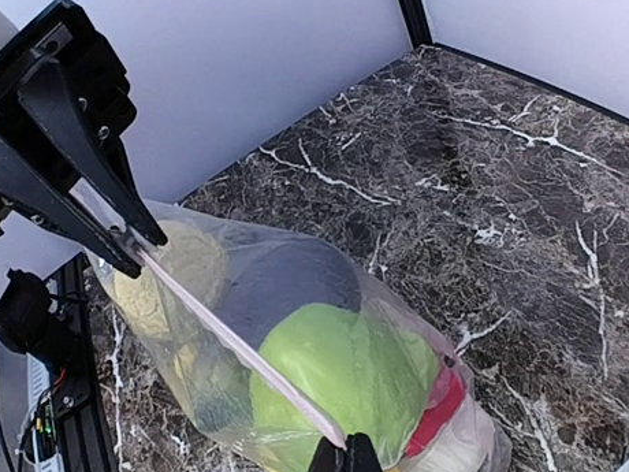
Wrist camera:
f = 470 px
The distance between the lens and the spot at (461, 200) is 0.50 metres.
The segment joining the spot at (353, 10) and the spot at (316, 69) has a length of 0.12 metres.
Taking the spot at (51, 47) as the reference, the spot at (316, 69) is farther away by 0.60 metres.
